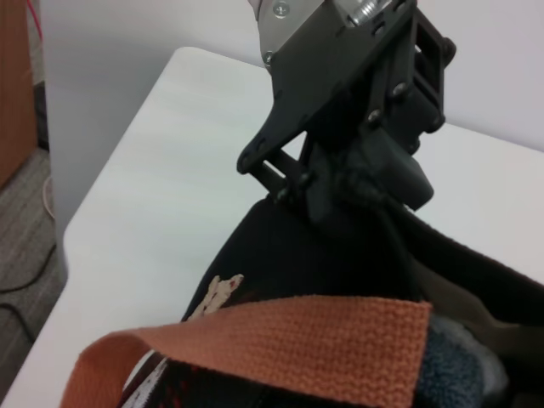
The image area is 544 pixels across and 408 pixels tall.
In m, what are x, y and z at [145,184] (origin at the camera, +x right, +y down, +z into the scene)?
(-0.132, -0.021, 0.516)

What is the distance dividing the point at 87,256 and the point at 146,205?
0.081m

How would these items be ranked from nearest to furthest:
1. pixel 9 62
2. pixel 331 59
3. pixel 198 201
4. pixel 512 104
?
pixel 331 59 → pixel 198 201 → pixel 512 104 → pixel 9 62

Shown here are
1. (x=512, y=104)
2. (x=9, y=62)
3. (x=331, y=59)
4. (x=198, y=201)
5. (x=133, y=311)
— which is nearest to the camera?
(x=331, y=59)

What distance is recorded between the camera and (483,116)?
0.755 meters

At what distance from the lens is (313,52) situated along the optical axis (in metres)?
0.201

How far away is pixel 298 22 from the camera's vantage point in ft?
0.764

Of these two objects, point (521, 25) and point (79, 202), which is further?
point (79, 202)

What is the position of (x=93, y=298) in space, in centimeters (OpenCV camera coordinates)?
(-14.6, 7.4, 41.2)

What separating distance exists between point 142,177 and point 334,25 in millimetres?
361

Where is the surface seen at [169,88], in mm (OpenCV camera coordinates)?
(-135, -146, 645)

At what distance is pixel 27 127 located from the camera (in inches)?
55.35

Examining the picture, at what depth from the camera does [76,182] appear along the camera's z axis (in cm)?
95.9

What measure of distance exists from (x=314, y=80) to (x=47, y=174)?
142.5 centimetres

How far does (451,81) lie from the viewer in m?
0.725

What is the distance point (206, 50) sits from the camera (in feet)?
2.411

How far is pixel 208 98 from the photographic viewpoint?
0.653 m

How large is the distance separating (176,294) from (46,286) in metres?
0.903

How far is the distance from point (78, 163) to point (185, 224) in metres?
0.516

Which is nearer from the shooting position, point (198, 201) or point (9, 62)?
point (198, 201)

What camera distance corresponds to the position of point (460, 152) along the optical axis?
0.713 metres

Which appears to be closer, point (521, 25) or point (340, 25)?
point (340, 25)

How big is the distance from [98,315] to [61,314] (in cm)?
2.6
